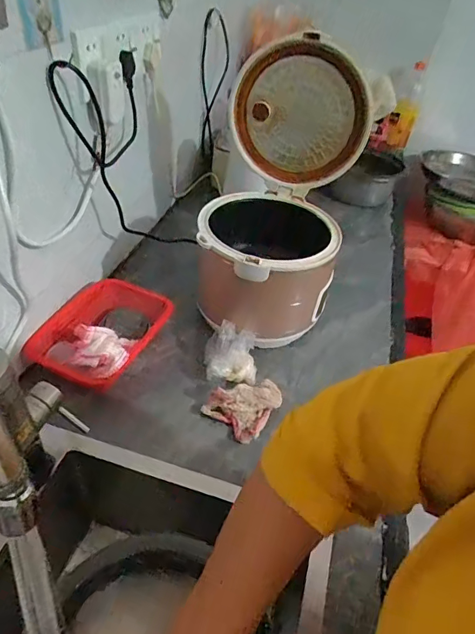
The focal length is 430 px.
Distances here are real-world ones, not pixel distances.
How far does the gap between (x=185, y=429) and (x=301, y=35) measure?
1.828 feet

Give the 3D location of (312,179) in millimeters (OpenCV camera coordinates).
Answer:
(129, -237, 743)

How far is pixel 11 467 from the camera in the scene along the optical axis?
243 mm

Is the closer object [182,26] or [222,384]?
[222,384]

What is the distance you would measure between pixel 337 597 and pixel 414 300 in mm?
1015

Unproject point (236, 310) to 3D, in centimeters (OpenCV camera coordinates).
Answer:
(-0.2, -1.2, 84.4)

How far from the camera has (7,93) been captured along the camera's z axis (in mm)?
460

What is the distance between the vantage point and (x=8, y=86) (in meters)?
0.46

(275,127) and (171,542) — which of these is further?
(275,127)

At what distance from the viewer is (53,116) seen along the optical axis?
1.794 ft

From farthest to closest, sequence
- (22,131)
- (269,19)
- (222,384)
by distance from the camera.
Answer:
1. (269,19)
2. (222,384)
3. (22,131)

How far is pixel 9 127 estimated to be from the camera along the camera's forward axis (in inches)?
18.78

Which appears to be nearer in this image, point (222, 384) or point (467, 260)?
point (222, 384)

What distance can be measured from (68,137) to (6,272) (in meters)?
0.20

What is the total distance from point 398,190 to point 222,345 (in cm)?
70.9

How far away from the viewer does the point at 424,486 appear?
284mm

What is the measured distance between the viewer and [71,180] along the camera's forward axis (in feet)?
2.06

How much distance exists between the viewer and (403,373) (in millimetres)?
316

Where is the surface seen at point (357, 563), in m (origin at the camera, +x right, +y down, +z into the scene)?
(0.135, 0.279, 0.489)

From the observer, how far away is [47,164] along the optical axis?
566 millimetres

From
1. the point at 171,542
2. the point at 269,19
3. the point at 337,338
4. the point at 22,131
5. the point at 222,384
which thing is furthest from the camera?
the point at 269,19

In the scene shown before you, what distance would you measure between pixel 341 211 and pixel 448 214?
0.31 metres

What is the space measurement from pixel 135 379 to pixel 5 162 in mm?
333
